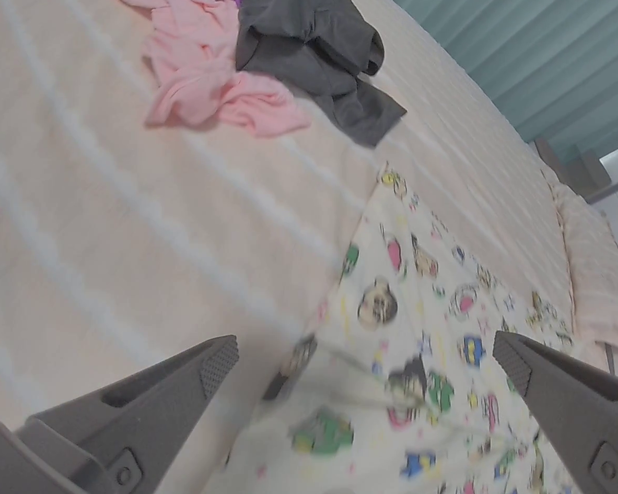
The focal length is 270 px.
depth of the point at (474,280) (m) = 0.33
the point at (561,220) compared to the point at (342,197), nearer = point at (342,197)
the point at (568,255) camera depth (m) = 0.60
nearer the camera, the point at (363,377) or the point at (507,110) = point at (363,377)
